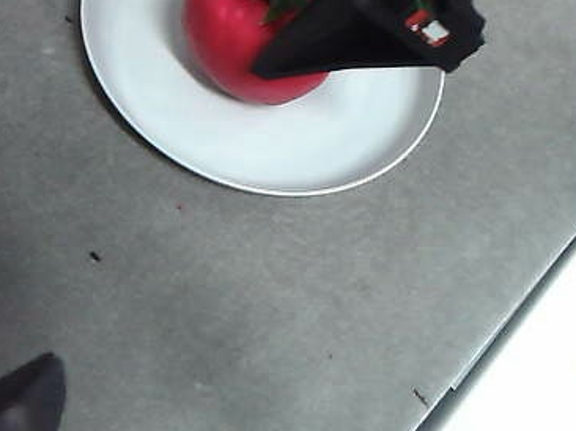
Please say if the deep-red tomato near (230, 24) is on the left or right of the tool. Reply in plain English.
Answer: The lateral correction needed for the deep-red tomato near (230, 24) is to the left.
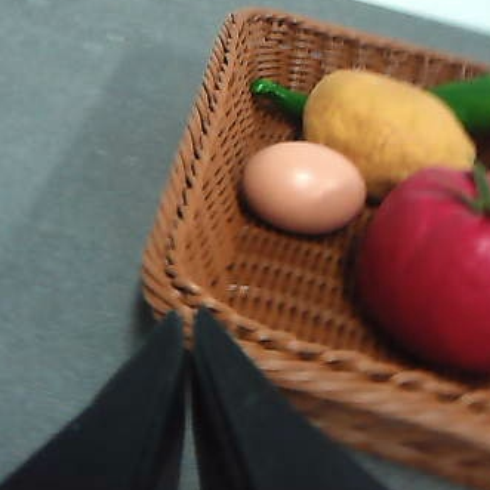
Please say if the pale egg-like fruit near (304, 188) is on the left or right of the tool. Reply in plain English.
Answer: The lateral correction needed for the pale egg-like fruit near (304, 188) is to the right.
